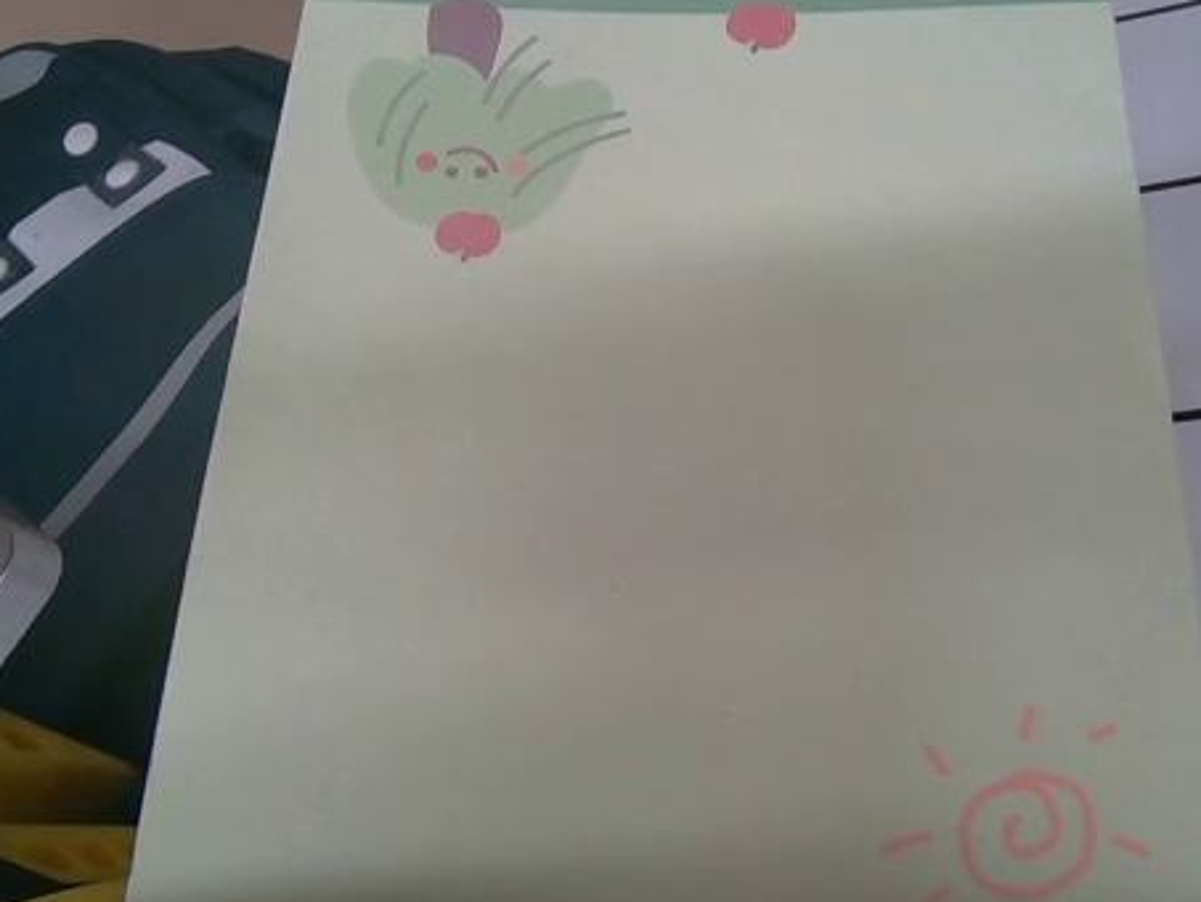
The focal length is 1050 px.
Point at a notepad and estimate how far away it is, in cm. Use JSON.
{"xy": [682, 481], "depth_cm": 9.2}
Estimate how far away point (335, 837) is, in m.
0.08
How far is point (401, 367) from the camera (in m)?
0.10
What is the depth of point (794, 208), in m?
0.10
